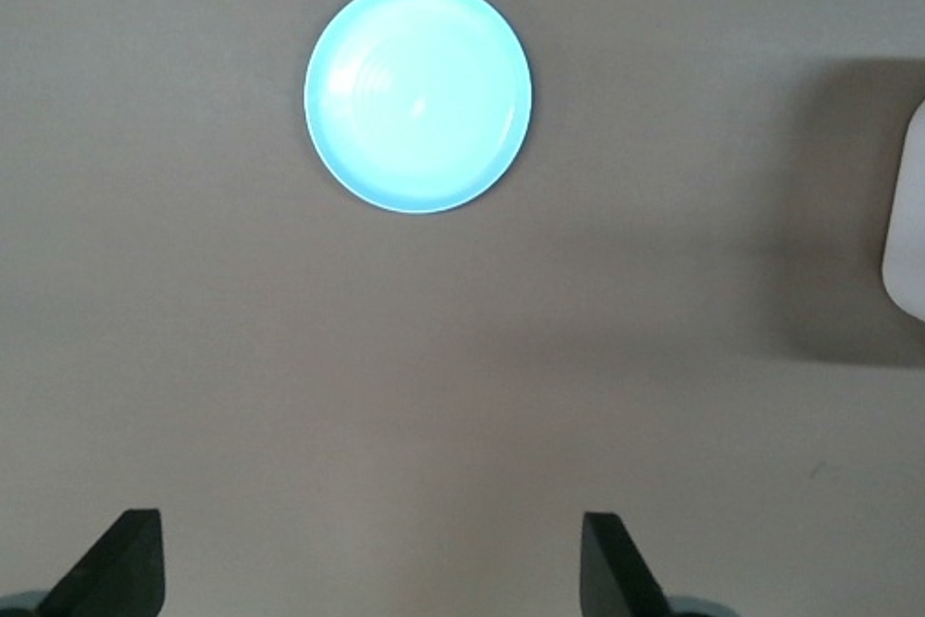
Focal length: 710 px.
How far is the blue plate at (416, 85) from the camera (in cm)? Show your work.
True span ≈ 18.5 cm
Edges: (337, 177), (498, 15)
Span in the image = √((498 - 337)² + (177 - 15)²) = 228 px
Depth = focal length · true span / span in the image = 710 · 18.5 / 228 = 57.6 cm
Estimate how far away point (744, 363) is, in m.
0.625
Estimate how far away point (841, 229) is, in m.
0.597
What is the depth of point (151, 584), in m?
0.147
